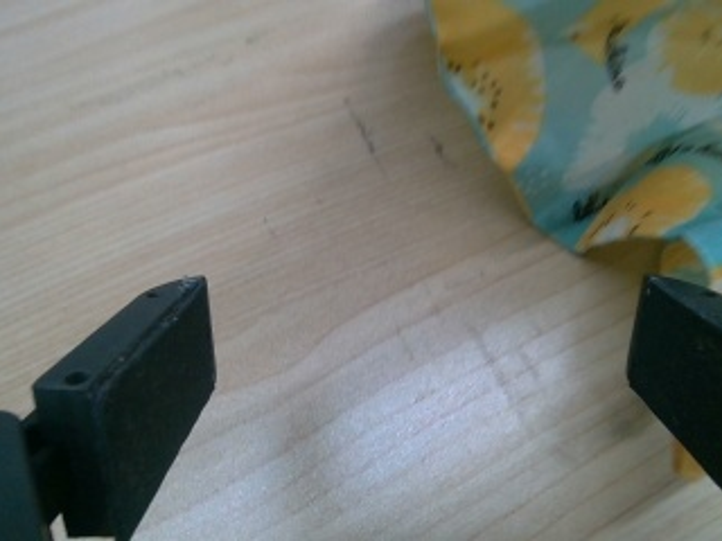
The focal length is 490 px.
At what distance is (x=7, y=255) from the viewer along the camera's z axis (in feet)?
0.546

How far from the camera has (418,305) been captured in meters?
0.141

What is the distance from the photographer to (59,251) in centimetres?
16.5

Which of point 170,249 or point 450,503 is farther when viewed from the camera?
point 170,249

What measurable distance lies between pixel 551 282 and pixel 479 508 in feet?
0.210

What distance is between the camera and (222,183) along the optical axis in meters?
0.170

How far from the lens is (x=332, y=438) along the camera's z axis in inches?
5.00

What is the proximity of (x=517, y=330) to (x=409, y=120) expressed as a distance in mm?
84

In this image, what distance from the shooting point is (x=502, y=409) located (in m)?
0.125

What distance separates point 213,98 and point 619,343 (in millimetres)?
165

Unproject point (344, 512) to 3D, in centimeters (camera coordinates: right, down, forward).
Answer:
(-0.4, 5.9, 11.9)

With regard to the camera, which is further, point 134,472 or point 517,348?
point 517,348

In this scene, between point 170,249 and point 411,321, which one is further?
point 170,249

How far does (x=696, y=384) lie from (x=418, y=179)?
0.103 metres

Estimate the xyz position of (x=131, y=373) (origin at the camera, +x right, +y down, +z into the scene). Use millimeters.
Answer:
(-32, 14, 67)

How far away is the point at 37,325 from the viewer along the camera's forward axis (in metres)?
0.152

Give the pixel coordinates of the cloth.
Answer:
(666, 125)

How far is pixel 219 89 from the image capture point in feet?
0.630
